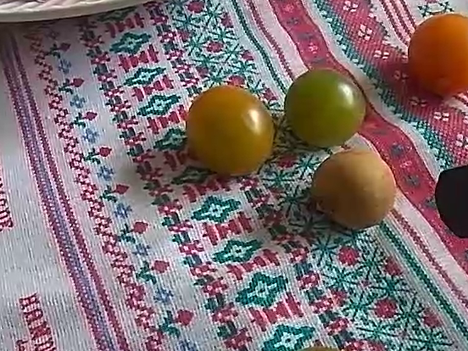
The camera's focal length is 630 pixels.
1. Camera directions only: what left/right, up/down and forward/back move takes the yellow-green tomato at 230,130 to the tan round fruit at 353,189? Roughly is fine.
right 4 cm, down 2 cm, back 1 cm
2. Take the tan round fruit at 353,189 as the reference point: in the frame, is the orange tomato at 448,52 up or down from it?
up
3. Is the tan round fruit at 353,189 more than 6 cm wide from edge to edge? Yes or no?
no
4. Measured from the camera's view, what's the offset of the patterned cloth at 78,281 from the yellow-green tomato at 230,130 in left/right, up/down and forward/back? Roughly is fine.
left 4 cm, down 5 cm, back 2 cm
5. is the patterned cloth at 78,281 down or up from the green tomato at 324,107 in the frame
down
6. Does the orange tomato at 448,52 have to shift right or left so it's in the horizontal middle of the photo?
left
